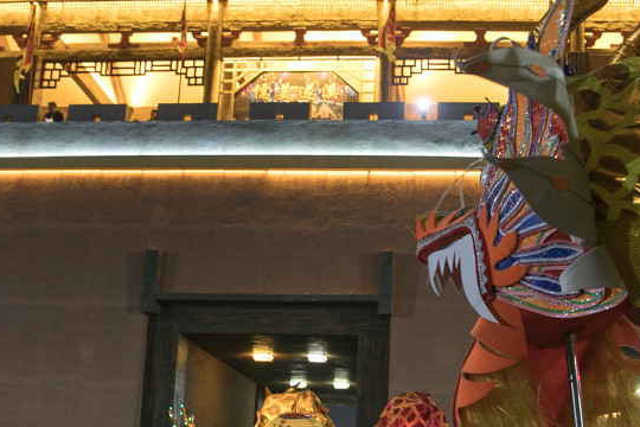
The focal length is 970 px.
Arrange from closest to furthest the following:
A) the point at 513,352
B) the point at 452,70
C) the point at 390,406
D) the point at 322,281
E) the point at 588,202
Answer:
the point at 588,202 < the point at 513,352 < the point at 390,406 < the point at 322,281 < the point at 452,70

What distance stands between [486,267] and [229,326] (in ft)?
29.5

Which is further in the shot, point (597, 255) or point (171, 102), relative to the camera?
point (171, 102)

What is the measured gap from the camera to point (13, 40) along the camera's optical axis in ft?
46.9

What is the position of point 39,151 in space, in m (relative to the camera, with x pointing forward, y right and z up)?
(12.06, -3.28, 0.71)

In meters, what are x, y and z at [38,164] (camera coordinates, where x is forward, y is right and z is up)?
(12.15, -3.32, 0.56)

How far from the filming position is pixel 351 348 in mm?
11654

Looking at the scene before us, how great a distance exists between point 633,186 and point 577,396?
1.74 feet

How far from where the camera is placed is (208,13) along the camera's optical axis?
43.5ft

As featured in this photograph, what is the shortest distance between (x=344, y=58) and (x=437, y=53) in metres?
1.29

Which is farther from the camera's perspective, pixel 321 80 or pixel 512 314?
pixel 321 80

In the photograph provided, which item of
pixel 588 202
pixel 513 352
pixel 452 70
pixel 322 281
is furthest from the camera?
pixel 452 70

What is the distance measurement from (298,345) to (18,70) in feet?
17.3

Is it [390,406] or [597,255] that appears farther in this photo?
[390,406]

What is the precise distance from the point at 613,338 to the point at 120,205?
9.87 m

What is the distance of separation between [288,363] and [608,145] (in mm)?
11300

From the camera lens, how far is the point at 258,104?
1207 centimetres

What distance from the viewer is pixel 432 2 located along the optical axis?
1297cm

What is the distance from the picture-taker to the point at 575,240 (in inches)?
82.0

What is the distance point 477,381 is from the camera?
96.8 inches

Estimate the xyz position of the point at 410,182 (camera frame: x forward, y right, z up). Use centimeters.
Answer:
(1134, 107, 36)

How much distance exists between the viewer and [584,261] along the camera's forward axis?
1980mm

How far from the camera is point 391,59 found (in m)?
12.4
